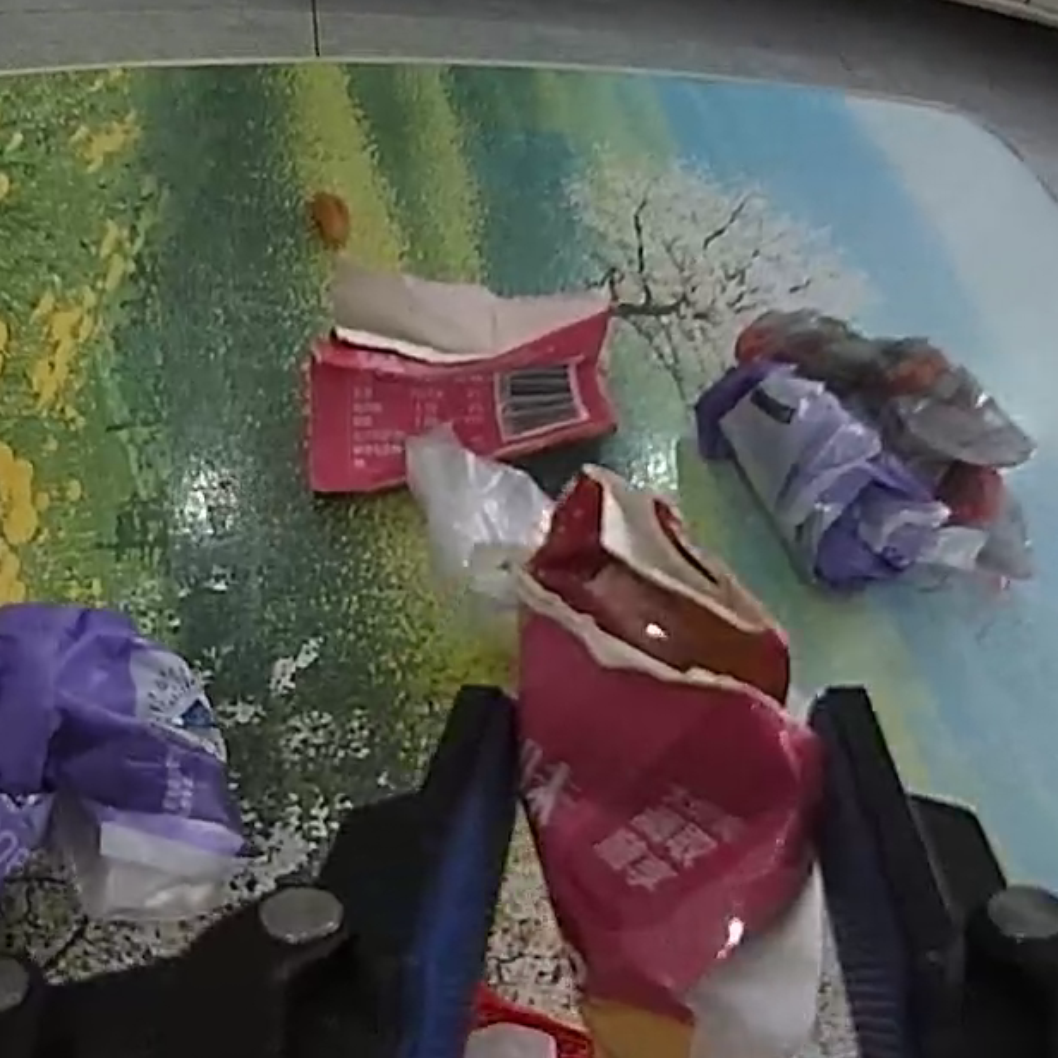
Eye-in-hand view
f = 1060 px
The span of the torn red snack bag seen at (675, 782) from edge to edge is 3.0 centimetres.
